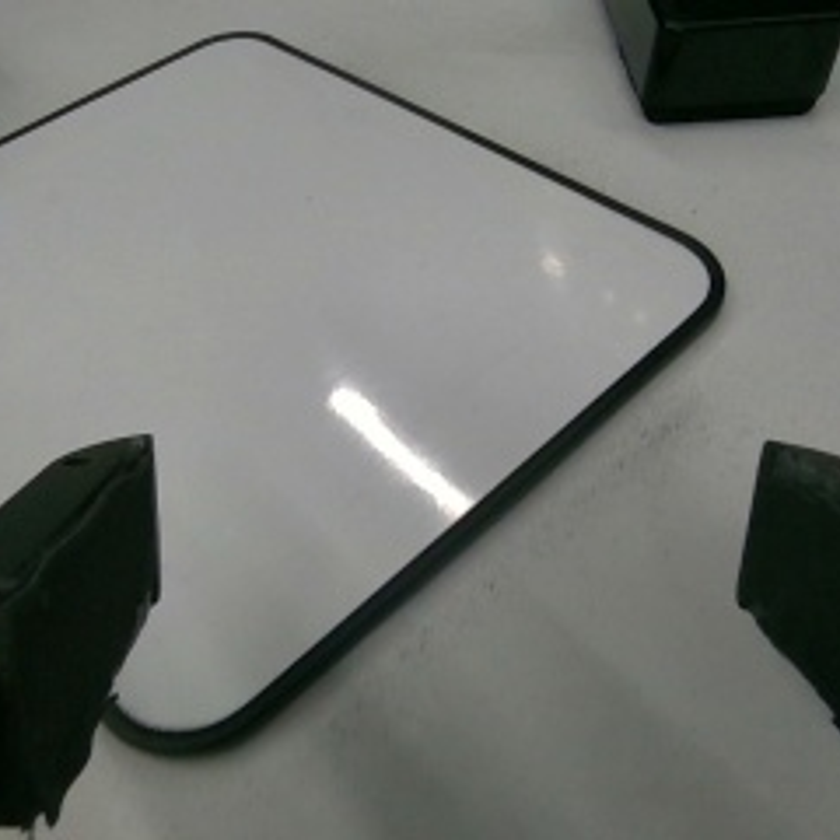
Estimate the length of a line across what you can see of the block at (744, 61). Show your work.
Real size: about 5.6 cm
Edges: (621, 61), (834, 61)
Size in pixels = 834 - 621 = 213 px
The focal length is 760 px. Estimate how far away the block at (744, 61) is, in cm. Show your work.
Depth = focal length * real size / size in pixels = 760 * 5.6 / 213 = 20.0 cm
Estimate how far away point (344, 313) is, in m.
0.179
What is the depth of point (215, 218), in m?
0.208
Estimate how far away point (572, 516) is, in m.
0.142
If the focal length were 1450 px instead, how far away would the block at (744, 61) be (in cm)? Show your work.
Depth = focal length * real size / size in pixels = 1450 * 5.6 / 213 = 38.1 cm
